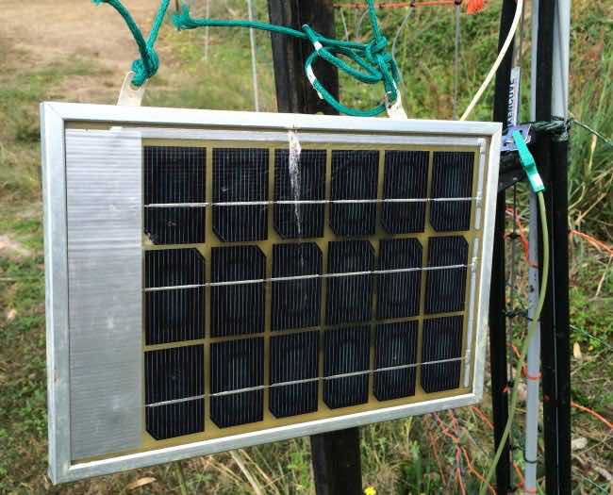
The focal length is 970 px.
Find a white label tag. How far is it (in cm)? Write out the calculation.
Position in the image: (514, 96)
Edge pixels: (511, 125), (516, 67)
Size in pixels = √((516 - 511)² + (125 - 67)²) = 58 px
Physical size ≈ 4.6 cm
Depth = focal length × physical size / size in pixels = 970 × 4.6 / 58 = 76.9 cm
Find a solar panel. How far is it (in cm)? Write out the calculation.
Position in the image: (257, 277)
Edge pixels: (50, 315), (491, 236)
Size in pixels = √((491 - 50)² + (315 - 236)²) = 448 px
Physical size ≈ 27.8 cm
Depth = focal length × physical size / size in pixels = 970 × 27.8 / 448 = 60.2 cm
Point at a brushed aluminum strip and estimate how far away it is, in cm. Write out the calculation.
Position in the image: (103, 288)
Edge pixels: (103, 133), (106, 453)
Size in pixels = √((106 - 103)² + (453 - 133)²) = 320 px
Physical size ≈ 18.4 cm
Depth = focal length × physical size / size in pixels = 970 × 18.4 / 320 = 55.8 cm
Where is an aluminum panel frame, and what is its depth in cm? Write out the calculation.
Position in the image: (192, 125)
Edge pixels: (49, 314), (494, 182)
Size in pixels = √((494 - 49)² + (314 - 182)²) = 464 px
Physical size ≈ 26.8 cm
Depth = focal length × physical size / size in pixels = 970 × 26.8 / 464 = 56.0 cm
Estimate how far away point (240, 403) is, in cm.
61.5
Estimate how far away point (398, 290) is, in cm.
65.2
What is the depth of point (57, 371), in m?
0.552
